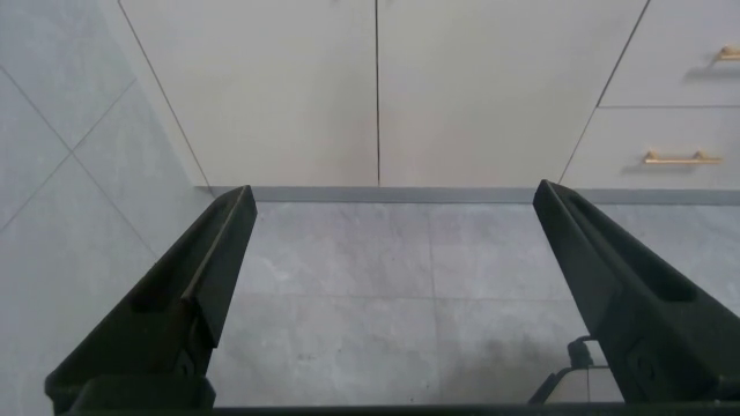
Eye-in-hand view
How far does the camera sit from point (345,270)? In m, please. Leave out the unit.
0.918
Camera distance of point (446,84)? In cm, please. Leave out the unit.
70.9
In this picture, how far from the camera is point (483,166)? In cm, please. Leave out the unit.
86.8
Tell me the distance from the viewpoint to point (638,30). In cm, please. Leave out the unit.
62.1
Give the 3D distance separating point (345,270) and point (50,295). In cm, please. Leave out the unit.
55.9
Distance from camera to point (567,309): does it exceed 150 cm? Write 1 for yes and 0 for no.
0
